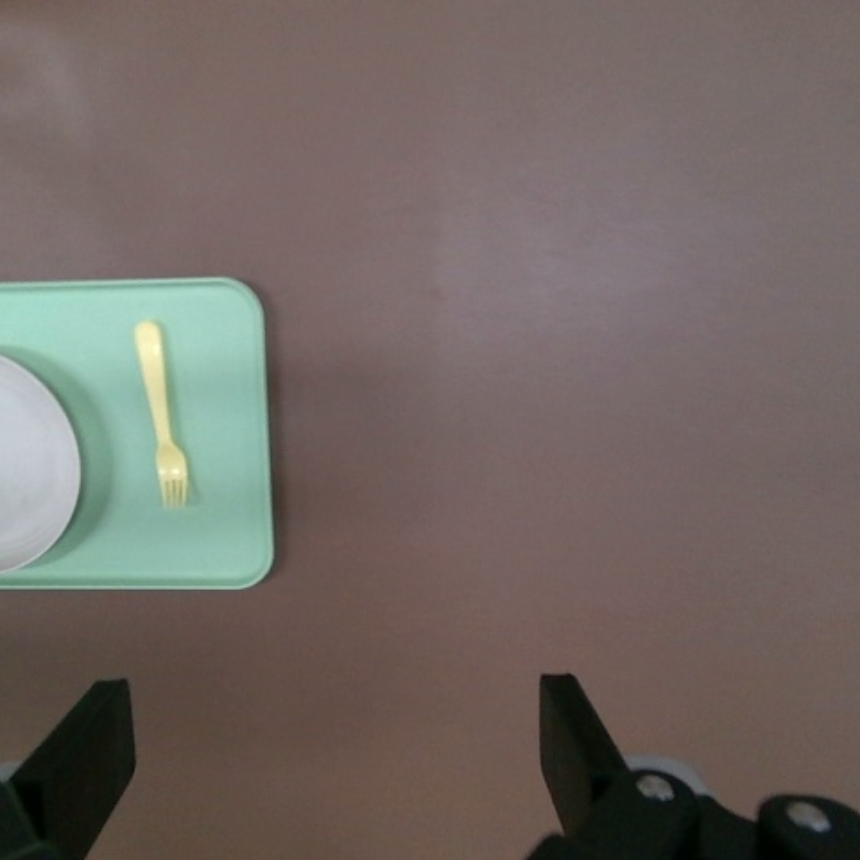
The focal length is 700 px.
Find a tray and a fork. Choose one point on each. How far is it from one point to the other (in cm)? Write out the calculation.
Tray: pixel (65, 330), depth ≈ 58.1 cm
Fork: pixel (149, 339), depth ≈ 57.5 cm
Gap in the image plane ≈ 7.4 cm
Depth gap = 58.1 - 57.5 = 0.6 cm
Total distance = sqrt(gap in the image plane^2 + depth gap^2) = sqrt(7.4^2 + 0.6^2) = 7.4 cm
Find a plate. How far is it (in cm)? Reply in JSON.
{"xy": [9, 447], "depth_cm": 59.5}
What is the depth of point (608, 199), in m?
0.546
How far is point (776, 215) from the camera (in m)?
0.542
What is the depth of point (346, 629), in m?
0.615
